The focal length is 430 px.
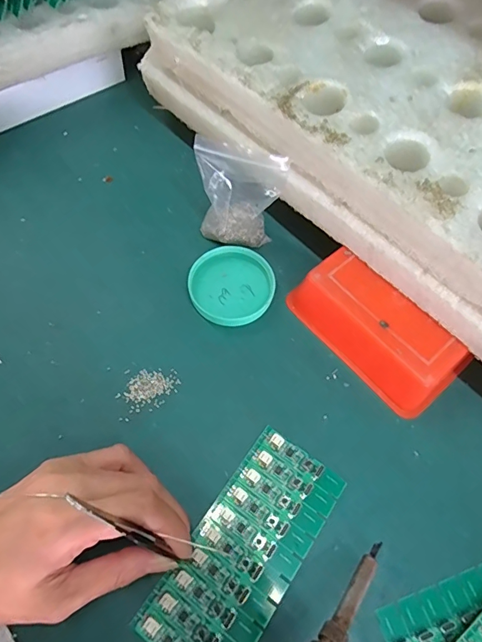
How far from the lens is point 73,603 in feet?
0.702

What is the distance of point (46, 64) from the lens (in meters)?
0.394

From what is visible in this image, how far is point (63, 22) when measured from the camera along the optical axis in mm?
384

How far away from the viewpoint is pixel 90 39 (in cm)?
40.0

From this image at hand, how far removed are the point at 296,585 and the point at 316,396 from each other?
11.9 centimetres

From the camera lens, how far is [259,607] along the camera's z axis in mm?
251

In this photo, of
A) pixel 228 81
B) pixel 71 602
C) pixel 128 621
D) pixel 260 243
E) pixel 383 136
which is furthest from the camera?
pixel 260 243

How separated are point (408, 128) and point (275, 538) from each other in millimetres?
274

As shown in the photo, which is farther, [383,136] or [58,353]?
[58,353]

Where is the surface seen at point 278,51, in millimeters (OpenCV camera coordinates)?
(28, -201, 323)

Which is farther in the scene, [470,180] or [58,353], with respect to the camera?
[58,353]

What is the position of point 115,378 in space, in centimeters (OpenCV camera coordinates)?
(-9.0, 4.2, 31.2)

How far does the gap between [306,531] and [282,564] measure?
2.4cm

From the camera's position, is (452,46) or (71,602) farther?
(452,46)

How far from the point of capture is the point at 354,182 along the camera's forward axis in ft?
0.920

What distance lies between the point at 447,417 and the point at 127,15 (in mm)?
444

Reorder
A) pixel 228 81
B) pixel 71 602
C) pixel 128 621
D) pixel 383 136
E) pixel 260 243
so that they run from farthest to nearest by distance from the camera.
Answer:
1. pixel 260 243
2. pixel 228 81
3. pixel 383 136
4. pixel 128 621
5. pixel 71 602

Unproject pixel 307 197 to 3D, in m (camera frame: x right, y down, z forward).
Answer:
(0.050, -0.092, 0.322)

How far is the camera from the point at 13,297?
341 millimetres

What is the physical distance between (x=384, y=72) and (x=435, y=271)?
14.7 centimetres

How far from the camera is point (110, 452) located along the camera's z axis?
26.3 cm

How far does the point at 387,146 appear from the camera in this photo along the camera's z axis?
277mm

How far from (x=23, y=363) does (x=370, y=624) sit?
0.282 metres
